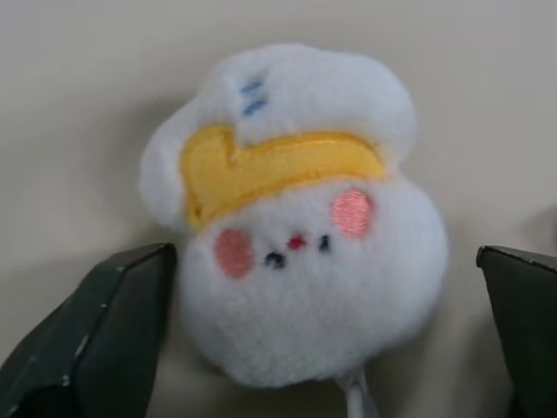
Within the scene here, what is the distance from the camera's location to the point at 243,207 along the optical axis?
9.0 cm

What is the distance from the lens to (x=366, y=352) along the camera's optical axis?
86 mm

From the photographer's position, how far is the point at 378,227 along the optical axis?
8.8 centimetres

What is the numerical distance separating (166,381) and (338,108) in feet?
0.221

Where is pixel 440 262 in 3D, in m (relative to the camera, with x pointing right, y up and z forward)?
(0.033, -0.011, 0.093)

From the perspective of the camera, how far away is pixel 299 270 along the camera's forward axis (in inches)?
3.36

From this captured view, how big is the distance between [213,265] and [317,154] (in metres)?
0.030

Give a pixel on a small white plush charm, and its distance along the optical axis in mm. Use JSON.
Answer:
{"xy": [296, 213], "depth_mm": 87}

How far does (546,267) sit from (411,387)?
0.132ft

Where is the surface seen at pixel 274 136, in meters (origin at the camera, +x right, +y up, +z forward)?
(-0.001, 0.014, 0.093)

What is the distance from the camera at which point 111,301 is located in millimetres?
70

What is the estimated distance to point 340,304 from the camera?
8.4 centimetres

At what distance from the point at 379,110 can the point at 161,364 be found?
0.071 metres

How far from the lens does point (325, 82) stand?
0.096m

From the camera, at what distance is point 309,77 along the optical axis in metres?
0.097
